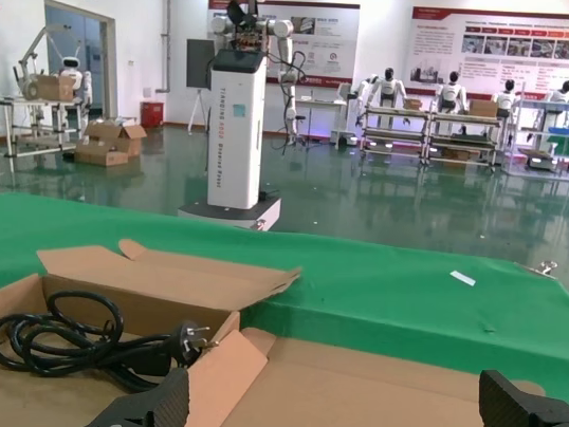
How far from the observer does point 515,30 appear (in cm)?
558.2

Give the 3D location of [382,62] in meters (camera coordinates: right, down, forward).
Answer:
(1.465, -2.259, 6.103)

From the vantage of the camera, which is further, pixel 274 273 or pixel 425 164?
pixel 425 164

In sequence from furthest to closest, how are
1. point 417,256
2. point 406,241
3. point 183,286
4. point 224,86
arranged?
1. point 406,241
2. point 224,86
3. point 417,256
4. point 183,286

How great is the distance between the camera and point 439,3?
18.849 ft

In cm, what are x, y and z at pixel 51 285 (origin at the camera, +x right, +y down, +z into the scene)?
(-27.6, 8.6, 50.0)

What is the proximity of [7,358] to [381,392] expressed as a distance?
0.365 metres

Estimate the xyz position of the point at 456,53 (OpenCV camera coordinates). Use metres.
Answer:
(2.493, -2.327, 5.843)

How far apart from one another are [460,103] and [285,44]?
3867 millimetres

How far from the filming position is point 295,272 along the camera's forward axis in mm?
608

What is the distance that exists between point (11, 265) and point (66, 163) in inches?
182.48

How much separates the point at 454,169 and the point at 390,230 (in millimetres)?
2728

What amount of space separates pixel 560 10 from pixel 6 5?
6985 mm

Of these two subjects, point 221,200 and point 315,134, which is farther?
point 315,134

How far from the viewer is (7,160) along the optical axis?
4611 millimetres

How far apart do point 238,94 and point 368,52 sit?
4318 millimetres

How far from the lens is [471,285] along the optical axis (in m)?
0.634

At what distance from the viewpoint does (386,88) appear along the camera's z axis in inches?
230.24

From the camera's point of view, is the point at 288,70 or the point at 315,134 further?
the point at 315,134

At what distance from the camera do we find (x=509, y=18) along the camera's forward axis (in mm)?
5567

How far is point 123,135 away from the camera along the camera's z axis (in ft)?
16.560

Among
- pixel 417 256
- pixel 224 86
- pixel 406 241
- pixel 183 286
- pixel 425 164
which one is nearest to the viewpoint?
pixel 183 286

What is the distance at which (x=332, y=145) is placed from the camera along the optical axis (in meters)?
6.340
